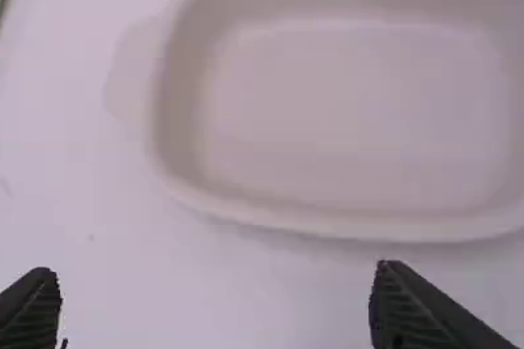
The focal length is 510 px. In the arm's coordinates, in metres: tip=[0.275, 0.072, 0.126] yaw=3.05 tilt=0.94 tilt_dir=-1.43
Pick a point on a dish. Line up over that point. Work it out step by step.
Dish: pixel (356, 101)
Spot straight below the gripper: (324, 327)
Gap right in the picture ≈ 0.027 m
Gap up in the picture ≈ 0.111 m
Picture right, in the arm's axes = (cos(yaw), sin(yaw)) = (cos(3.05), sin(3.05)) = (-0.996, 0.091)
Picture up, in the arm's axes = (-sin(yaw), cos(yaw)) = (-0.091, -0.996)
Move = gap right × picture right + gap up × picture up = 0.027 × (-0.996, 0.091) + 0.111 × (-0.091, -0.996) = (-0.037, -0.108) m
Goal = tip + move = (0.275, 0.072) + (-0.037, -0.108) = (0.238, -0.036) m
Length of the move = √((-0.037)² + (-0.108)²) = 0.114 m
Lined up already (within 0.02 m)? 0.114 ≥ 0.02, so no
